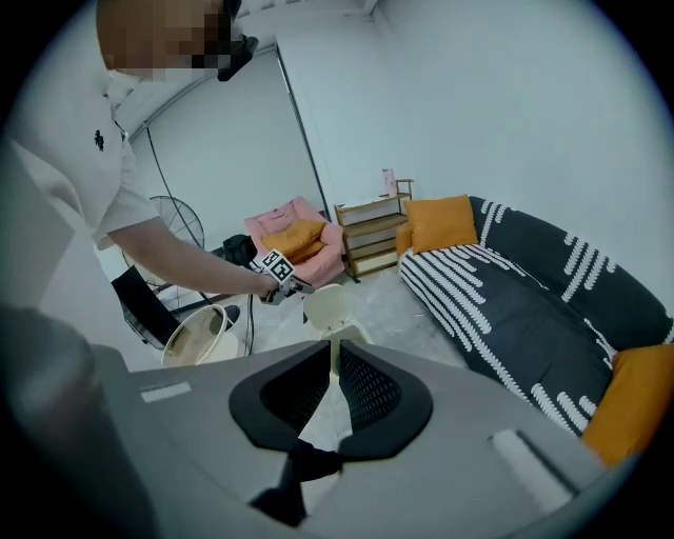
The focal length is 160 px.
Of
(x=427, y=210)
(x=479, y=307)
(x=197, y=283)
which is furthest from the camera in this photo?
(x=427, y=210)

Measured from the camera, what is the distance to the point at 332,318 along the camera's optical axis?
70.2 centimetres

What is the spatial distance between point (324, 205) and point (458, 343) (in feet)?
5.540

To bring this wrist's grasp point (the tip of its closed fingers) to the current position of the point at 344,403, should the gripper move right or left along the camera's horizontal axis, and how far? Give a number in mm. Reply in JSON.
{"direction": "right", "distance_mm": 43}

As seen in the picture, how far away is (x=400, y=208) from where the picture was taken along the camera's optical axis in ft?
5.063

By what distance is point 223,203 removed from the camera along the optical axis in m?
1.501

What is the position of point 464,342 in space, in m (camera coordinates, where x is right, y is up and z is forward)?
(0.579, -0.356, 0.575)

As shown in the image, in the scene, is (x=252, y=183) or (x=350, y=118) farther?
(x=252, y=183)

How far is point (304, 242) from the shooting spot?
1222mm

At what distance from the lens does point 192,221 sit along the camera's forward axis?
3.778 ft

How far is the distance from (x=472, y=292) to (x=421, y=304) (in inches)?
20.16

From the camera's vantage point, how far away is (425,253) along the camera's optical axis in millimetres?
979

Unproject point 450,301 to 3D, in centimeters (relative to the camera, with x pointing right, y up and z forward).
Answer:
(54.8, -18.0, 67.9)

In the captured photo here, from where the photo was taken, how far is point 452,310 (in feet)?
2.166

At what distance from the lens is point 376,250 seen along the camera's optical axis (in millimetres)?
1691

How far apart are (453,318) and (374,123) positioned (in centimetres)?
162.8

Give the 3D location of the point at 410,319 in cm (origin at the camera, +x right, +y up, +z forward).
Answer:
(50.7, -38.5, 104.0)

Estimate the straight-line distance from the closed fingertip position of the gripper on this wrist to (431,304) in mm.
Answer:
930

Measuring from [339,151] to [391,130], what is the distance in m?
0.536

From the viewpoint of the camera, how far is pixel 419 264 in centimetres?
94.6

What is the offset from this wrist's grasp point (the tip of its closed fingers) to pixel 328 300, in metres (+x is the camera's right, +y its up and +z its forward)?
(-0.035, -0.094, 0.543)

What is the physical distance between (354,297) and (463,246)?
36.90 inches

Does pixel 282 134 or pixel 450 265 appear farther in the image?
pixel 282 134

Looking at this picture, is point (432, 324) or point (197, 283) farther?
point (432, 324)

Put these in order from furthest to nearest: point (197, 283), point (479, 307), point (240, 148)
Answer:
point (240, 148), point (479, 307), point (197, 283)

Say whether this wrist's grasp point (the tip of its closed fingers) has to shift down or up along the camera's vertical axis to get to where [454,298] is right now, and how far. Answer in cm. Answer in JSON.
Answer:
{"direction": "down", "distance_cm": 10.9}

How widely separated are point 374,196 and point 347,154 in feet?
1.522
